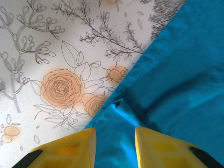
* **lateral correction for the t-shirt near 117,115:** 0.3 cm to the right
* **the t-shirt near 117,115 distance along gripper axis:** 4.4 cm
